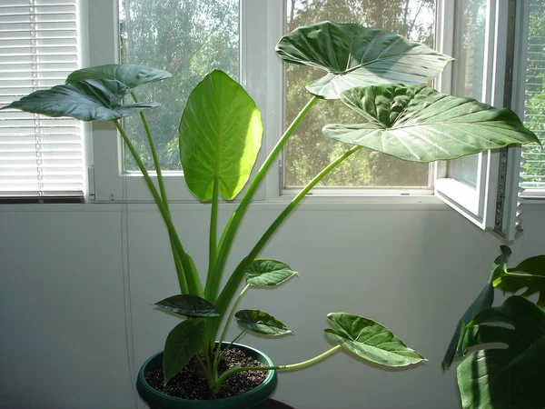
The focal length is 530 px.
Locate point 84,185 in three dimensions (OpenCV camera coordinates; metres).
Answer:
(-0.56, -0.06, 1.57)

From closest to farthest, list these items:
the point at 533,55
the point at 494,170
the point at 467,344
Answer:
the point at 467,344 < the point at 494,170 < the point at 533,55

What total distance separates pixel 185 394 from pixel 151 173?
2.54 ft

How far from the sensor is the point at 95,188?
5.09ft

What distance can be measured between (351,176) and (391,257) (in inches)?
10.8

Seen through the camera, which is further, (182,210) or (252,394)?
(182,210)

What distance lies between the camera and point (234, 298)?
155 cm

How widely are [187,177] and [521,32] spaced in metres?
0.73

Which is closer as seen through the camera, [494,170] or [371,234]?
[494,170]

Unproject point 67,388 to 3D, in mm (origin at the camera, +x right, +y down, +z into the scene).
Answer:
(-622, 559, 1613)

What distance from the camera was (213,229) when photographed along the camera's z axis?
108 cm

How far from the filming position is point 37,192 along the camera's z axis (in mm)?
1570

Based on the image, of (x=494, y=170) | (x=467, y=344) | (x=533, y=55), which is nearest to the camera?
(x=467, y=344)

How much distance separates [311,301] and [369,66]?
81 centimetres

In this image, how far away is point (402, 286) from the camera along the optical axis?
158cm

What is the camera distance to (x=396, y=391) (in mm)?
1604

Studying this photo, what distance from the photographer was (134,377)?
160 cm

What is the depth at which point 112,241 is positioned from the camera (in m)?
1.56

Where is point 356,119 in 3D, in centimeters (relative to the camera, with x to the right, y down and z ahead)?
(26, -26, 161)

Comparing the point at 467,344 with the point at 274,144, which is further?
the point at 274,144

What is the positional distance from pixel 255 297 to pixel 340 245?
29cm

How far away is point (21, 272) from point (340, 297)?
3.12 feet

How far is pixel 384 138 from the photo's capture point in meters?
0.71
